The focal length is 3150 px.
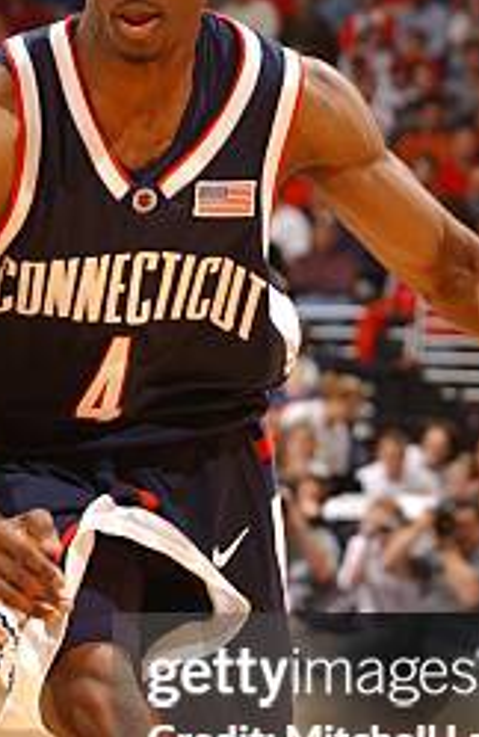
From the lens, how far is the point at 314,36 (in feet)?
64.0

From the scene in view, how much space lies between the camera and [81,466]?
5122 mm

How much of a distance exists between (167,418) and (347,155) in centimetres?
53

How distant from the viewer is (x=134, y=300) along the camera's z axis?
5046 mm

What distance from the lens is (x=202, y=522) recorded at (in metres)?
5.10

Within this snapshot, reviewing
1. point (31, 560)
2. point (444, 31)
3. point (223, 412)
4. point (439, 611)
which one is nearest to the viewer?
point (31, 560)

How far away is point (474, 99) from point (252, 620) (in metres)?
13.8

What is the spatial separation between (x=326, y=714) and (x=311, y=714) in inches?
2.1

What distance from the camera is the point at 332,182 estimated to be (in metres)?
5.26

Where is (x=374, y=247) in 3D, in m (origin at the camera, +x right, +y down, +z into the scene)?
(0.23, -0.21, 5.34)

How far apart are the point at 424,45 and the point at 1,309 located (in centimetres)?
1462

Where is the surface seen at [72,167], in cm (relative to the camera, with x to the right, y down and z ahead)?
(-26, -32, 497)

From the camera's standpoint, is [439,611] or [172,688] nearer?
[172,688]

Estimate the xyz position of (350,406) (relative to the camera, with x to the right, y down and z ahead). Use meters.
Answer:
(0.51, 0.18, 14.57)

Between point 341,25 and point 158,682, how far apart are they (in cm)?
1489

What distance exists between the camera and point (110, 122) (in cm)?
503

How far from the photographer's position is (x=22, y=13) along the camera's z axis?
66.2 ft

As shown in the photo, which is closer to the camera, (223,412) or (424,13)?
(223,412)

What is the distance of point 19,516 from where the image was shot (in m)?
4.65

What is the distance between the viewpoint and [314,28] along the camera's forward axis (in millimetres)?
19550

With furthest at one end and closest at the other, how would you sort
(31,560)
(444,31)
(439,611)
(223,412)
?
1. (444,31)
2. (439,611)
3. (223,412)
4. (31,560)

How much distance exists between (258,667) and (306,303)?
1123cm
